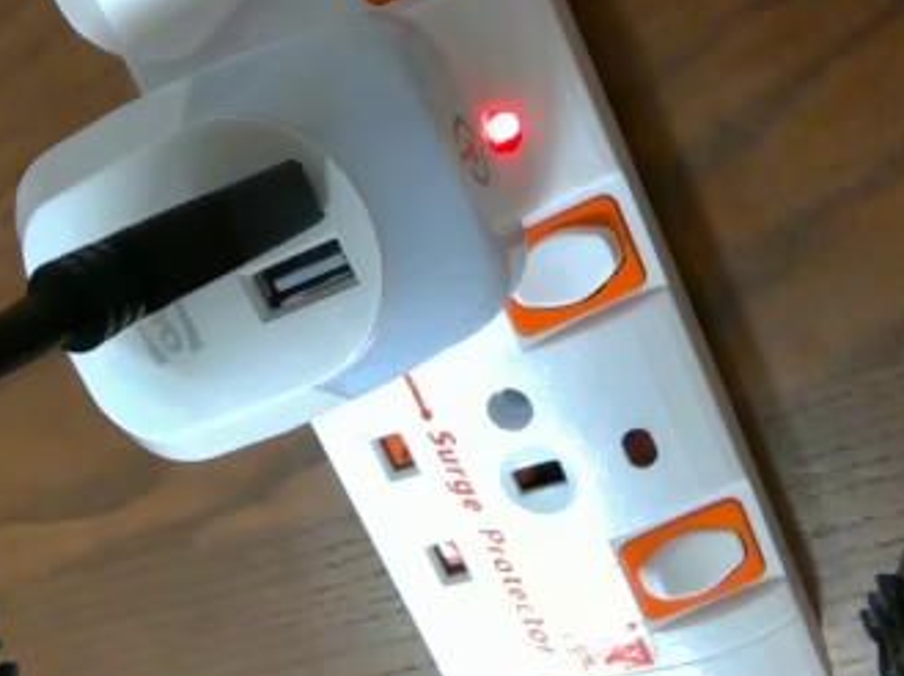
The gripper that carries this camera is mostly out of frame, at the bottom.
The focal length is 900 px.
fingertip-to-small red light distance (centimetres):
8
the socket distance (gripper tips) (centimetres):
6
